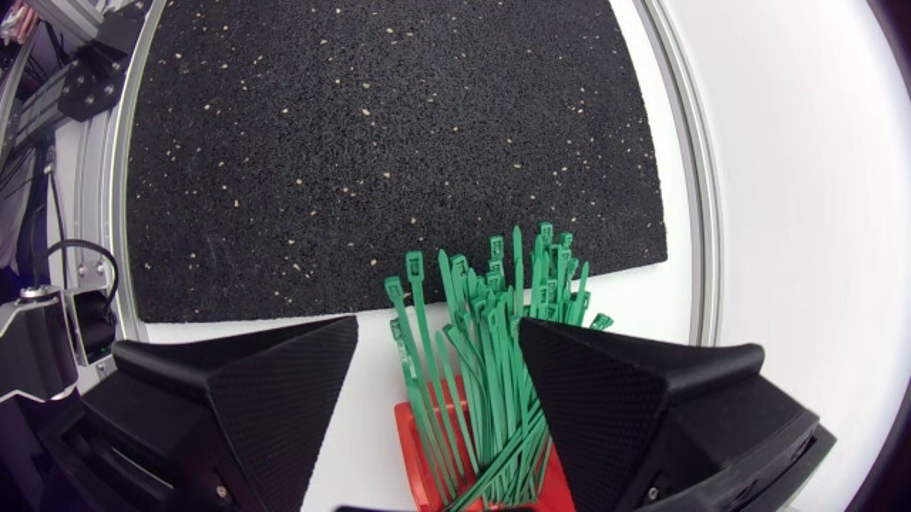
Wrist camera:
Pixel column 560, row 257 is 10.4 centimeters above the table.
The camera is 27.6 centimeters above the table.
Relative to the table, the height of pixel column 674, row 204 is 0.0 centimeters.
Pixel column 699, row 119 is 3.6 centimeters above the table.
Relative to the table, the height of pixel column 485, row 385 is 7.9 centimeters.
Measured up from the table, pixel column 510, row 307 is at 9.4 centimeters.
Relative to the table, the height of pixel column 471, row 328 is 9.1 centimeters.
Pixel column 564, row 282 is 9.4 centimeters above the table.
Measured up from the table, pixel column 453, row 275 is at 10.0 centimeters.
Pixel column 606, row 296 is 0.0 centimeters above the table.
